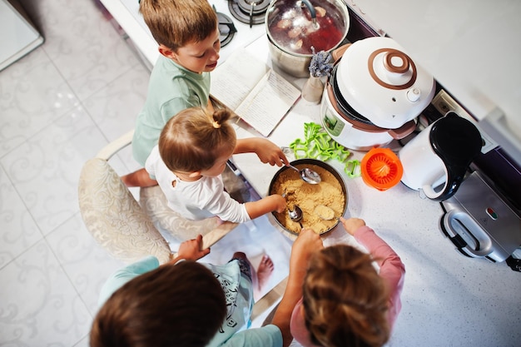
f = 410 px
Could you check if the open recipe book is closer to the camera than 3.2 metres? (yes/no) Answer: Yes.
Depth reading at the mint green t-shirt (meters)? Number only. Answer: 1.24
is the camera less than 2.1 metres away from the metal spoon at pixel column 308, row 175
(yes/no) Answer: Yes.
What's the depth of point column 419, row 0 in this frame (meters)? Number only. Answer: 0.71
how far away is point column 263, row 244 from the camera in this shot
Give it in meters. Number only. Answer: 1.68
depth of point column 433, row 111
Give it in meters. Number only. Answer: 1.23
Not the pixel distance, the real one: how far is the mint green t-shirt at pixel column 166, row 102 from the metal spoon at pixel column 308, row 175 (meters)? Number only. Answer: 0.48
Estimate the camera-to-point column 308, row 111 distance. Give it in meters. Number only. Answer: 1.32
